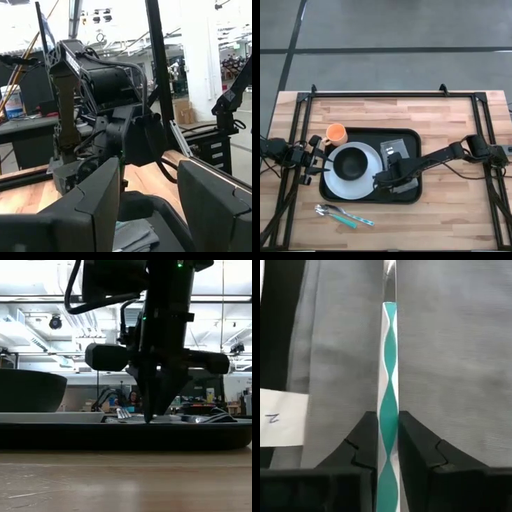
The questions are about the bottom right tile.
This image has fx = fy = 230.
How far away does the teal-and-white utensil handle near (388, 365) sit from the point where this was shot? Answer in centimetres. 10.9
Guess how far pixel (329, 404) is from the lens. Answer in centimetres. 11.3
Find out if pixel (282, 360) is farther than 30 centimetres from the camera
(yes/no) no
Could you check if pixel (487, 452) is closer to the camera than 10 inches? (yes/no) yes
